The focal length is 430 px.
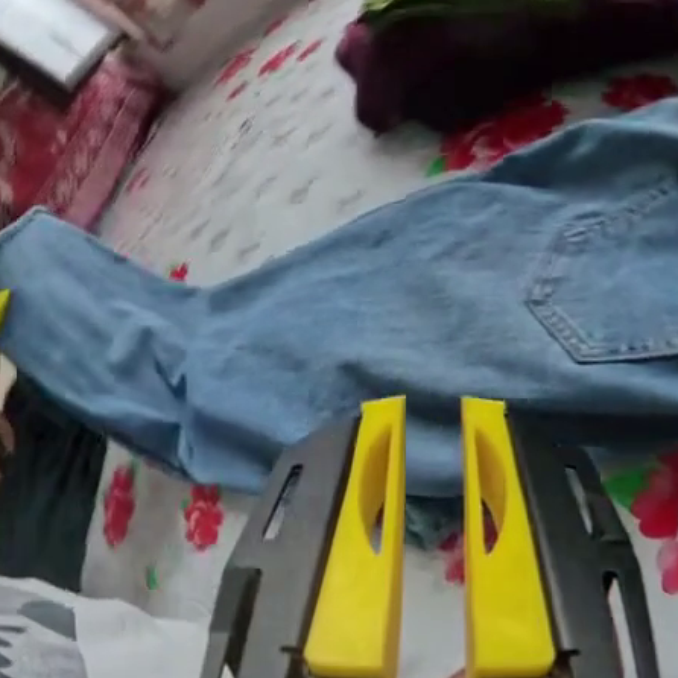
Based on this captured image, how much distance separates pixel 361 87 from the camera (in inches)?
18.75

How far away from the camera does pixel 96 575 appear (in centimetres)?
54.0

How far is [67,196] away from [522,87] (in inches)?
60.23

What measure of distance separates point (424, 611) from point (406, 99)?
492 mm

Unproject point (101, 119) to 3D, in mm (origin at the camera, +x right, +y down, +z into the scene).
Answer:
(-934, -868, 1457)

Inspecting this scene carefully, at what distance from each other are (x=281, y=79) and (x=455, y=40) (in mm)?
659

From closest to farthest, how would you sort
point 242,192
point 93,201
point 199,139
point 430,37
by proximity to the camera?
point 430,37 → point 242,192 → point 199,139 → point 93,201

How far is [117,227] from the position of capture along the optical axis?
128.0 cm

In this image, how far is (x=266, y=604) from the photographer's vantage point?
6.4cm

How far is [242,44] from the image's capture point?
1443 mm

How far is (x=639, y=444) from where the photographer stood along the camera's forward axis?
7.53 inches

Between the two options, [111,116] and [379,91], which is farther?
[111,116]

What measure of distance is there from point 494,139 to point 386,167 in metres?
0.129

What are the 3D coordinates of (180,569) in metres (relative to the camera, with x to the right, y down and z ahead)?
(-0.182, 0.240, 0.409)

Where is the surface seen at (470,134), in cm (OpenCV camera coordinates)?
(12.9, -21.9, 41.5)

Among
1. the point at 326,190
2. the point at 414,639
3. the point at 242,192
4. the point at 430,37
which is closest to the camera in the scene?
the point at 414,639

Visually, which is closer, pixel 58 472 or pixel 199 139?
pixel 58 472

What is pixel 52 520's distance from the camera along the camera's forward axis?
63.0 centimetres

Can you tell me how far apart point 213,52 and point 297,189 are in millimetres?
1400

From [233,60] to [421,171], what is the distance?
1.364m

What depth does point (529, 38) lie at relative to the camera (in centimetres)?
33.5

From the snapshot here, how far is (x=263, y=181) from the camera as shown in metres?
0.670

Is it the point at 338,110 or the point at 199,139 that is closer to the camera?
the point at 338,110
